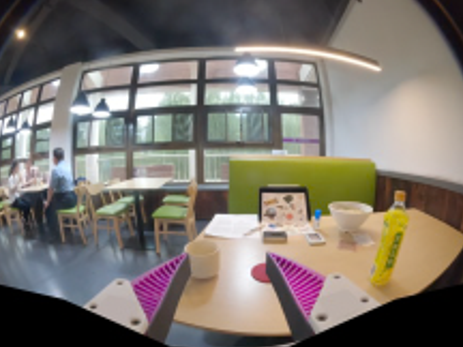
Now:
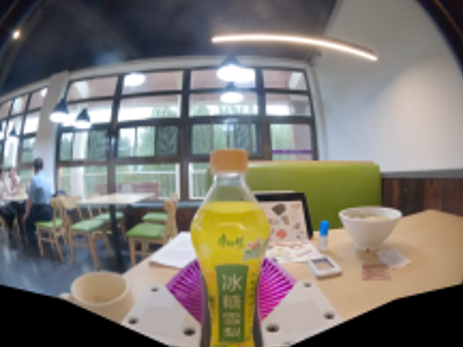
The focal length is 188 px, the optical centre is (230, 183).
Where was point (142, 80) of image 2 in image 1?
[158, 69]
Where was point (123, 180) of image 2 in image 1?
[139, 165]
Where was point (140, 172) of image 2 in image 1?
[156, 157]
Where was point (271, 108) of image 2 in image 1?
[282, 98]
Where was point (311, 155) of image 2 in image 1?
[319, 144]
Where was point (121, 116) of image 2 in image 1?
[137, 104]
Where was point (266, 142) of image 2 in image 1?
[277, 130]
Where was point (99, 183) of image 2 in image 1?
[115, 168]
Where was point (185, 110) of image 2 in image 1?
[200, 98]
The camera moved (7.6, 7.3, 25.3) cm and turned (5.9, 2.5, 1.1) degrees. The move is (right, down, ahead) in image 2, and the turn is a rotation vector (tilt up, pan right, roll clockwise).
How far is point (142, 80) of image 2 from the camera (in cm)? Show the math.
In image 1: (158, 69)
Lens distortion: too large to triangulate
Depth by eye ≈ 287.5 cm
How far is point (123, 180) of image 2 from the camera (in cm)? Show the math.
In image 1: (139, 165)
Lens distortion: too large to triangulate
Depth by eye ≈ 294.1 cm
